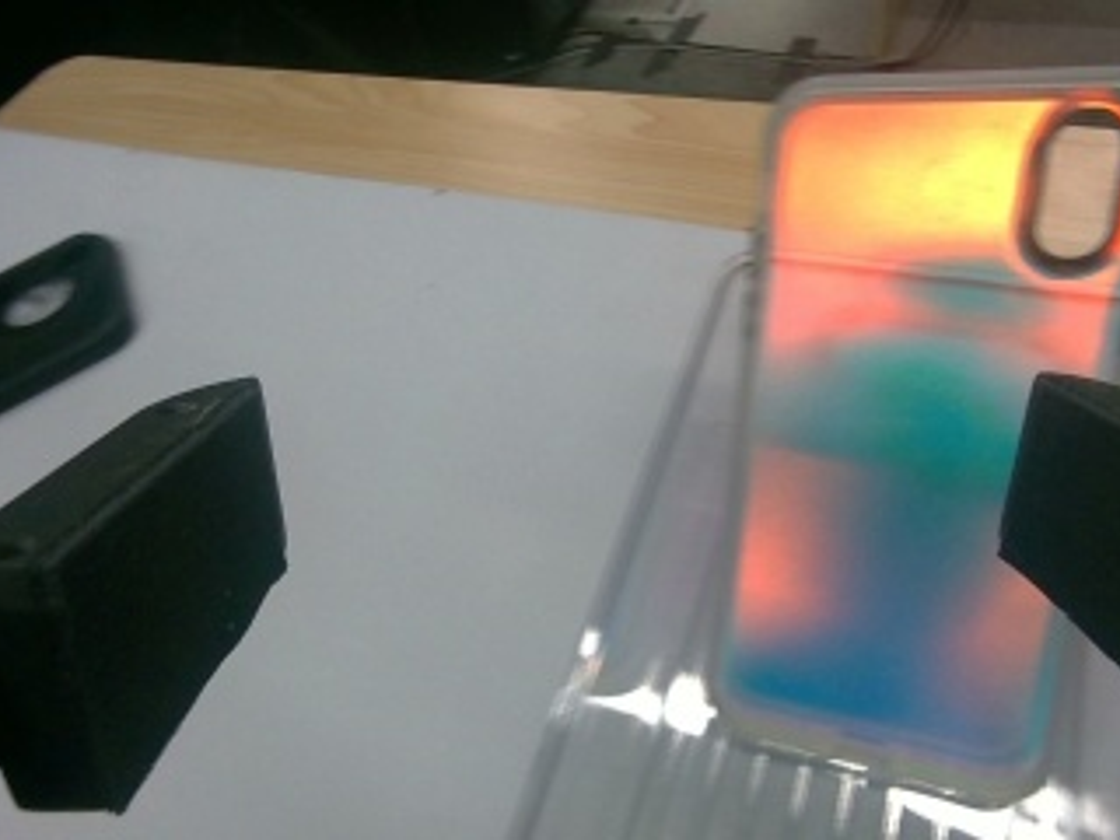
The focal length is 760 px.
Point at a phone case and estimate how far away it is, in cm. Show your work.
Location: (890, 670)
Edges: (859, 773), (984, 73)
Apparent size = sqrt((984 - 859)^2 + (773 - 73)^2) = 711 px
Physical size: about 15.2 cm
Depth = focal length * physical size / apparent size = 760 * 15.2 / 711 = 16.2 cm
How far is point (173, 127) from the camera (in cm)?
45.2
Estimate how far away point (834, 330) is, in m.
0.166
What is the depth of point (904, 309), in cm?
16.1
